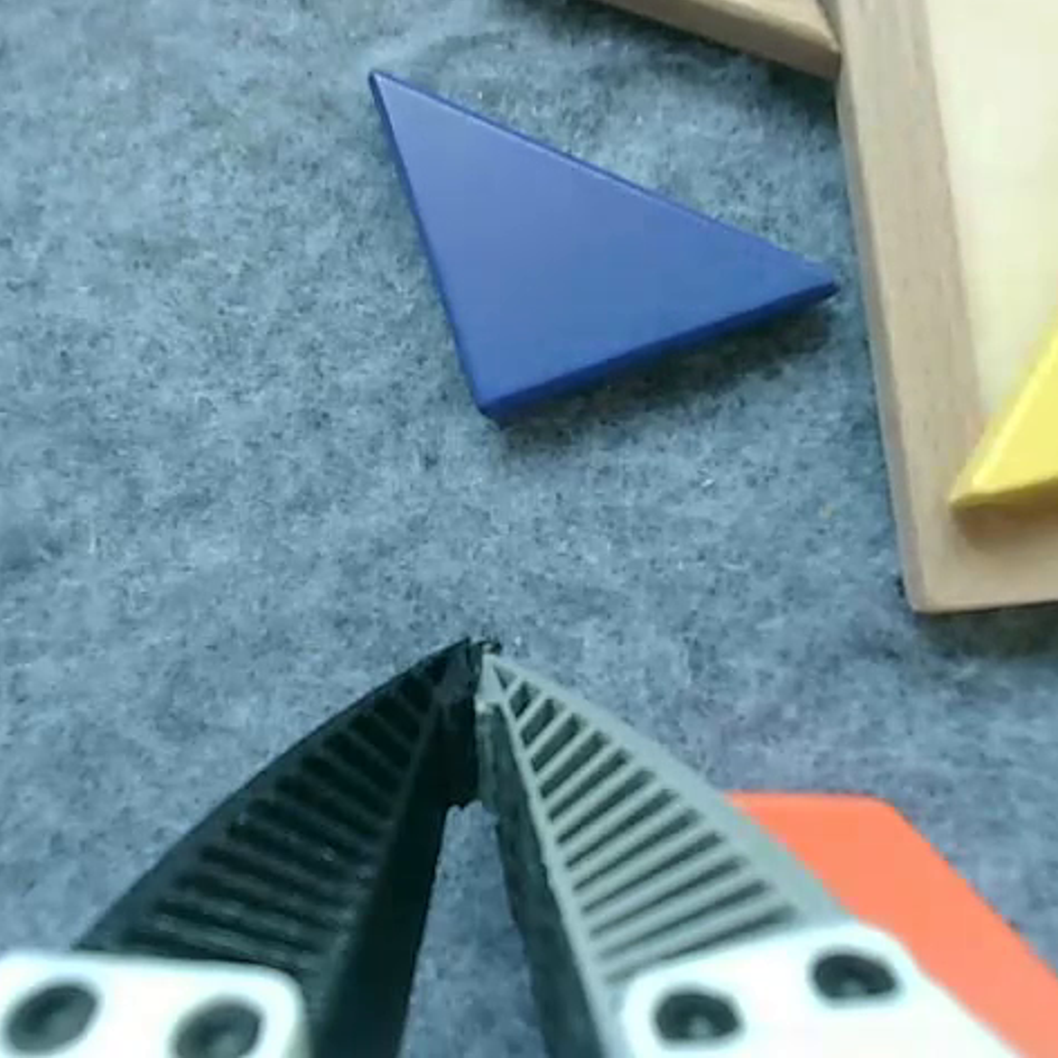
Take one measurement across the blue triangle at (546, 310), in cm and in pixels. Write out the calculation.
Actual span ~ 3.2 cm
Opposite edges: (500, 415), (607, 173)
Span in the image = sqrt((607 - 500)**2 + (415 - 173)**2) = 265 px
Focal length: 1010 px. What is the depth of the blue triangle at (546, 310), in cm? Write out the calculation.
Depth = focal length * actual span / span in the image = 1010 * 3.2 / 265 = 12.2 cm
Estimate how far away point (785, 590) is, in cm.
12.8
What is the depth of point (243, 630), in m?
0.137
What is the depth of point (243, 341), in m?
0.139
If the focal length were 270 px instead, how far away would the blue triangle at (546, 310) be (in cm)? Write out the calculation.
Depth = focal length * actual span / span in the image = 270 * 3.2 / 265 = 3.3 cm
